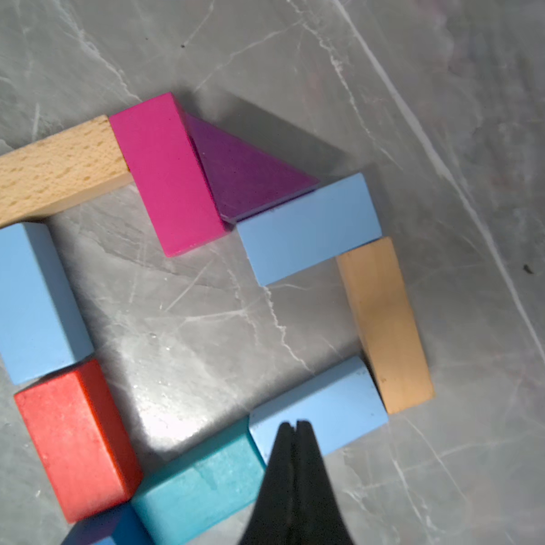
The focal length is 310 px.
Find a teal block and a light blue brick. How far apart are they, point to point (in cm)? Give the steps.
Teal block: pixel (207, 483), depth ≈ 14.2 cm
Light blue brick: pixel (337, 400), depth ≈ 14.3 cm
Offset in the image plane ≈ 7.1 cm
Depth offset = 14.3 - 14.2 = 0.1 cm
Total distance = sqrt(offset in the image plane^2 + depth offset^2) = sqrt(7.1^2 + 0.1^2) = 7.1 cm
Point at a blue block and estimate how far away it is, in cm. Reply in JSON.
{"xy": [13, 265], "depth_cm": 13.0}
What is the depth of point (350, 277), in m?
0.140
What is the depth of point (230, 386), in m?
0.154
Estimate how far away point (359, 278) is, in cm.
14.0
